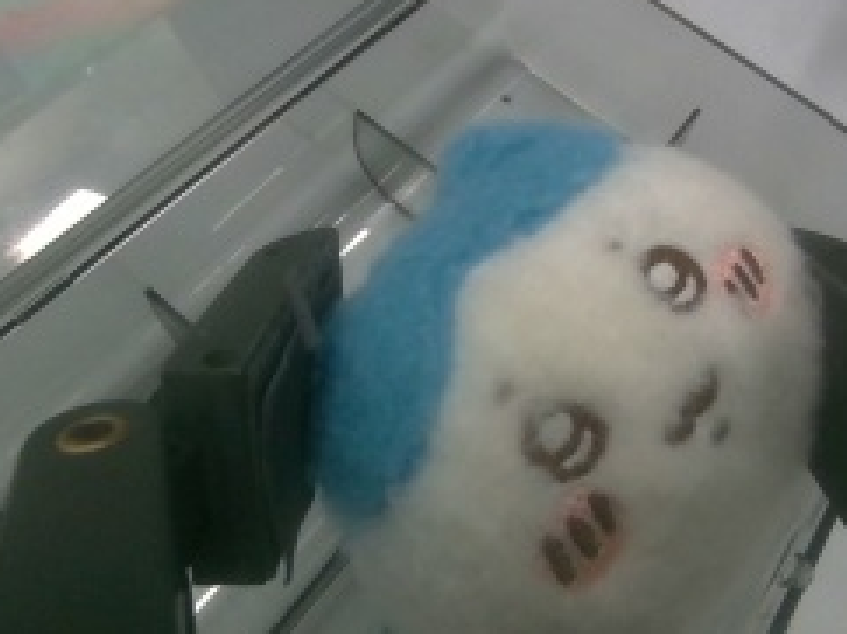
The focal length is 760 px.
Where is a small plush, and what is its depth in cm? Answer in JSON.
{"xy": [565, 408], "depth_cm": 6.3}
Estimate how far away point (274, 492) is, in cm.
6.9
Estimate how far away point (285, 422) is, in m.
0.07
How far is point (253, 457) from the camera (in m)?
0.07
